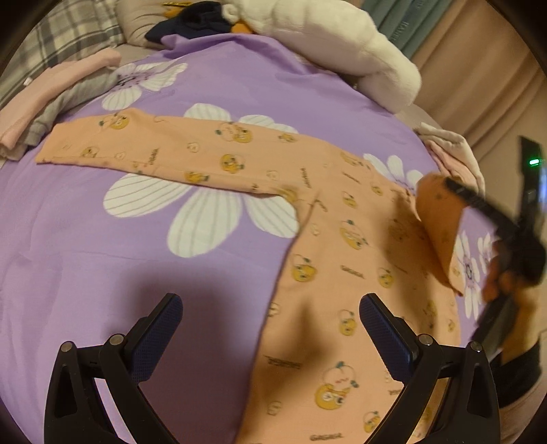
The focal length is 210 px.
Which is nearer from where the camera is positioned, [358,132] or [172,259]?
[172,259]

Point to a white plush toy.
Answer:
[335,44]

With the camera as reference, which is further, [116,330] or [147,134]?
[147,134]

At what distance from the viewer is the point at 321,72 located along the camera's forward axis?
0.351 metres

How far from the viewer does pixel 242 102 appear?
11.55 inches

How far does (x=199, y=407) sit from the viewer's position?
11.0cm

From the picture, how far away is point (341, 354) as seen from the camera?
6.55 inches

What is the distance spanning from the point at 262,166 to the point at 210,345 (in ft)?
0.652

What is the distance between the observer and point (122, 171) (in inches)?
6.88

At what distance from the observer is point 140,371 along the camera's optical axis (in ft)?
0.187

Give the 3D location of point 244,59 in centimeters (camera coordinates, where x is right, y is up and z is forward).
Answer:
(-5.6, 34.1, 30.4)

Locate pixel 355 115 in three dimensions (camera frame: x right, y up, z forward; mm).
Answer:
(177, 258, 379)

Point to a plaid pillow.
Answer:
(68, 37)

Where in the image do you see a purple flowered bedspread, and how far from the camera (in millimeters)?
[102, 273], 129 millimeters

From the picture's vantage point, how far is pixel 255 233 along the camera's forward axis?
20.0 centimetres

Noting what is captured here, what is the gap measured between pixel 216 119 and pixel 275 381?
31.6 cm

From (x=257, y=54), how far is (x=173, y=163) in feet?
1.054

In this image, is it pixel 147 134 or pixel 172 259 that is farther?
pixel 147 134

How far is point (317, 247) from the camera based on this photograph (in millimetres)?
210

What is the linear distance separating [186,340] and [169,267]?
6.0 centimetres
